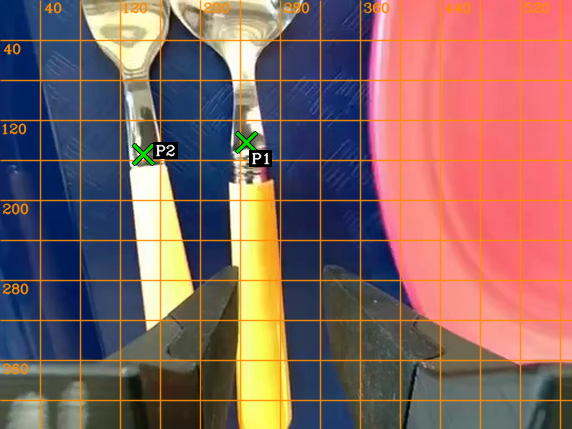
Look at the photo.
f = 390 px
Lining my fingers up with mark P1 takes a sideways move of 1.2 cm left.
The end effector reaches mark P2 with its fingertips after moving 4.1 cm left, 3.5 cm up and 1.3 cm forward.
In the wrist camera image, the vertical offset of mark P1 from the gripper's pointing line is 3.7 cm up.
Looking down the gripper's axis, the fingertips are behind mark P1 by 2.2 cm.
